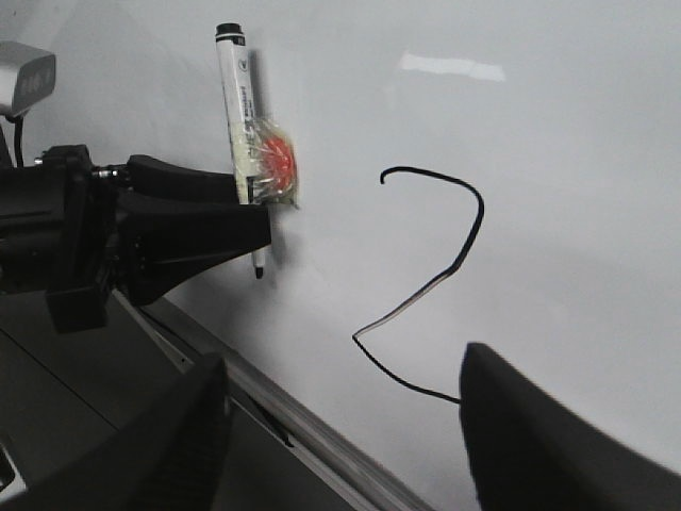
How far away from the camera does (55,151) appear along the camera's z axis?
0.852ft

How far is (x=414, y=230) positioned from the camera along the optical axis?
0.242 meters

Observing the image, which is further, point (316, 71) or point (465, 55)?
point (316, 71)

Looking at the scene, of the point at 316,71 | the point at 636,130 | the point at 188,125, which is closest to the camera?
the point at 636,130

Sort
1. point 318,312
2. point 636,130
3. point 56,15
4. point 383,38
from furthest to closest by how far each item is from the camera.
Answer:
point 56,15 > point 318,312 > point 383,38 > point 636,130

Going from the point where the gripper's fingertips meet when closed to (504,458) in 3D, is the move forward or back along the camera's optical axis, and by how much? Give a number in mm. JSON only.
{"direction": "back", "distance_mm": 27}

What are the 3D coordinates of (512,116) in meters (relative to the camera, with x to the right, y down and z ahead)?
(0.064, -0.049, 0.201)

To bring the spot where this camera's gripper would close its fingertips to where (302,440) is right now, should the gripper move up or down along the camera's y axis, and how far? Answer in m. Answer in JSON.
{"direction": "down", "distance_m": 0.088}

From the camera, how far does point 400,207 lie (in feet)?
0.806

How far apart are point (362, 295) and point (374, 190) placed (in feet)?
0.186

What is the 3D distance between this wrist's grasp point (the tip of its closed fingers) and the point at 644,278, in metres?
0.121

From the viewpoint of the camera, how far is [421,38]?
0.223 m

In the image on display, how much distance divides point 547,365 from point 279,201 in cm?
16.8

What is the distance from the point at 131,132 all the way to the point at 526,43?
0.336m

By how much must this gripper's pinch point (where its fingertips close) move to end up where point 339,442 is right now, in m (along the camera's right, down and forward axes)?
(-0.003, 0.083, 0.185)

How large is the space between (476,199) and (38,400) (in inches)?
44.82

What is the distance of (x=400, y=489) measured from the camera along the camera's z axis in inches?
10.79

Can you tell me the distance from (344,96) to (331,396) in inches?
6.65

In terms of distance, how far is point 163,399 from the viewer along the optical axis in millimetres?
90

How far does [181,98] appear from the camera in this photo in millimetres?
366

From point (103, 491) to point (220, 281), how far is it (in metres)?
0.312

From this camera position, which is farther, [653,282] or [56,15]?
[56,15]

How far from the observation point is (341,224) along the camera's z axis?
0.276m

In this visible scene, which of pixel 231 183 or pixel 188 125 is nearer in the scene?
pixel 231 183

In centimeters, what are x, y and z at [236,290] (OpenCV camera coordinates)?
(-7.4, 3.1, 35.9)

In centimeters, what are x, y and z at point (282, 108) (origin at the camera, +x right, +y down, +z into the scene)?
(-3.5, -7.6, 29.2)

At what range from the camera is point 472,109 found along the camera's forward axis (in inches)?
8.33
